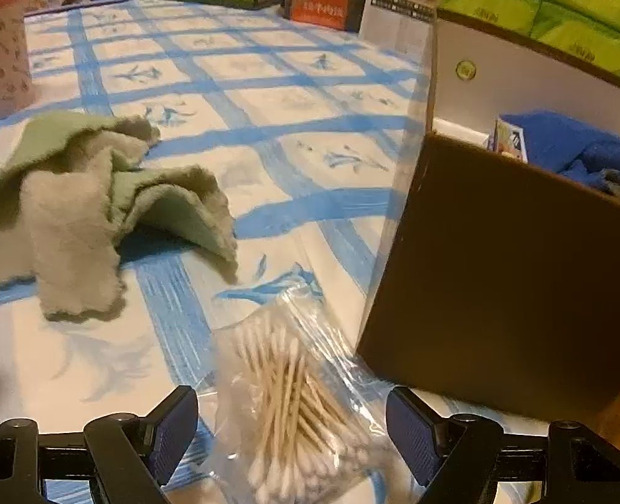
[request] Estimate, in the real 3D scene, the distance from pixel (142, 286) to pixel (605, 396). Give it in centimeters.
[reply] 23.2
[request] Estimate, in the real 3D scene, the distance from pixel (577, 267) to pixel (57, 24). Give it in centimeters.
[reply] 80.9
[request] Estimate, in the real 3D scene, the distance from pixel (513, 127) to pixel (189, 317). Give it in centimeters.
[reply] 30.6
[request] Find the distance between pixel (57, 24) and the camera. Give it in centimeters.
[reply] 63.1
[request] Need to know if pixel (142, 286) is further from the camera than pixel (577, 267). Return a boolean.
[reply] true
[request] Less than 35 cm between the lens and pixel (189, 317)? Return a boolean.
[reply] true
